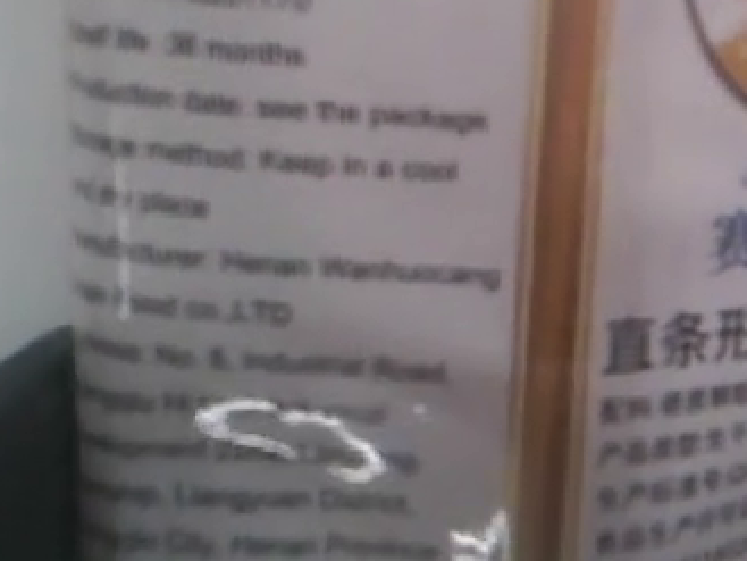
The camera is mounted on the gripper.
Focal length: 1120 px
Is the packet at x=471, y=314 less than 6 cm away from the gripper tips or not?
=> Yes.
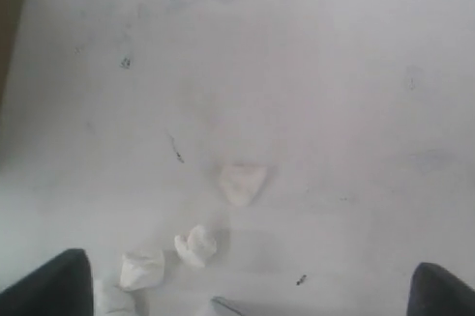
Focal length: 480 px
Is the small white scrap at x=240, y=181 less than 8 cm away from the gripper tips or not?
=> No.
